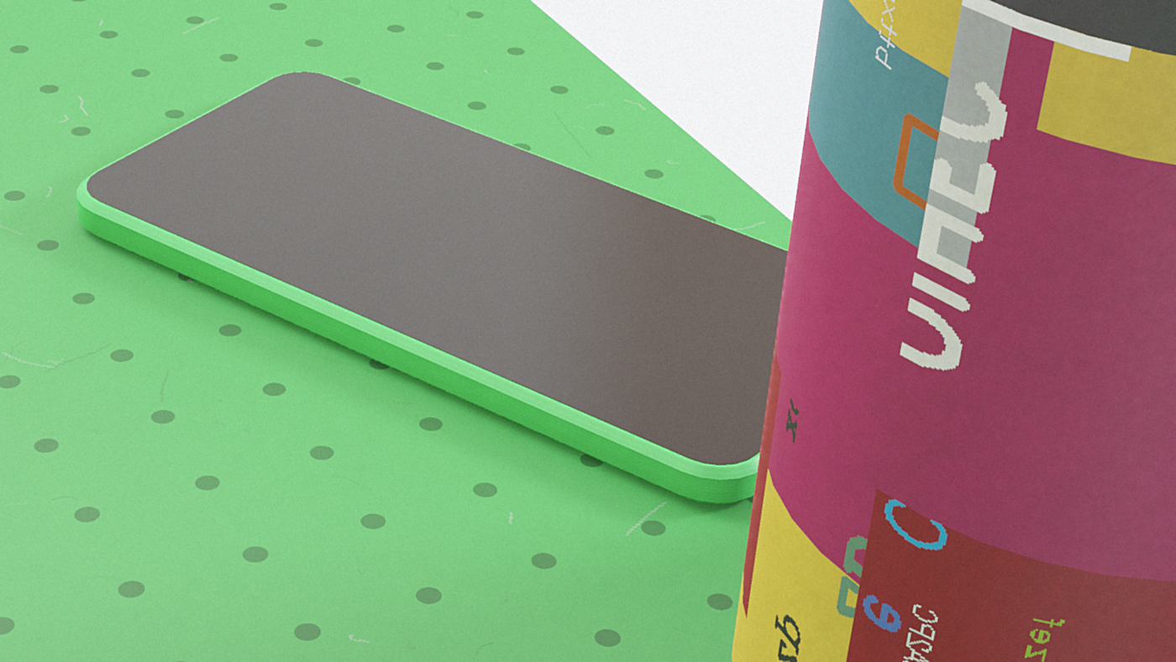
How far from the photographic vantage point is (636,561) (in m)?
0.376

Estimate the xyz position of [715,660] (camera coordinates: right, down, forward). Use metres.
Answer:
(0.020, 0.052, 0.356)

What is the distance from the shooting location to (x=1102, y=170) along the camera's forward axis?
211 mm

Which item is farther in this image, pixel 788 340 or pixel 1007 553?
pixel 788 340

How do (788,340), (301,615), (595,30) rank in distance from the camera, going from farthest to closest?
(595,30) > (301,615) > (788,340)

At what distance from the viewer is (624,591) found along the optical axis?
0.369 m

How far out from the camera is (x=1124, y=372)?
0.222 metres

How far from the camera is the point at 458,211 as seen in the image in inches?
17.79

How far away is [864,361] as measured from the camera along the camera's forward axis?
240mm

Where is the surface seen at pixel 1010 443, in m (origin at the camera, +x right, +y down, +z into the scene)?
(0.043, 0.012, 0.230)

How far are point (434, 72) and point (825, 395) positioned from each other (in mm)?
287

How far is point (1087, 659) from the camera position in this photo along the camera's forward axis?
241mm

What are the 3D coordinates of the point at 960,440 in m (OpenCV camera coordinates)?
(0.039, 0.011, 0.234)

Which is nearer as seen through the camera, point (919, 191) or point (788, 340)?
point (919, 191)

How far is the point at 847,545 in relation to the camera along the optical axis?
0.826 ft

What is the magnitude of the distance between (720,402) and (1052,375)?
0.179 meters

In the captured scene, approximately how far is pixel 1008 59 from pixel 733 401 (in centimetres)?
19.5

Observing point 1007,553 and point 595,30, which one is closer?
point 1007,553

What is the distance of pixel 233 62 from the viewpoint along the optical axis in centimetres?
51.8

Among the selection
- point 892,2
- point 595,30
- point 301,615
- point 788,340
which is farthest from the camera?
point 595,30

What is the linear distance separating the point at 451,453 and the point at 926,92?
0.191m

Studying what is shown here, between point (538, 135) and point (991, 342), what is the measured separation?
0.281 meters
